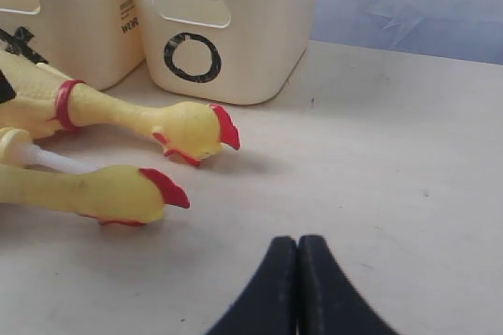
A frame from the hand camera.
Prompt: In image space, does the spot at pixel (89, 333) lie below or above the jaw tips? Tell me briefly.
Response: In the photo, the spot at pixel (89, 333) is below the jaw tips.

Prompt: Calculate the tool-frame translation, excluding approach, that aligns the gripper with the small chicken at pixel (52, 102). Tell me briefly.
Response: It's 21.5cm to the left and 3.6cm down.

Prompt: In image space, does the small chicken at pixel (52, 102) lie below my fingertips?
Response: No.

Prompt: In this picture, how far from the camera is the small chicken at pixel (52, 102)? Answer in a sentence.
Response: The small chicken at pixel (52, 102) lies at roughly 41.4cm from the camera.

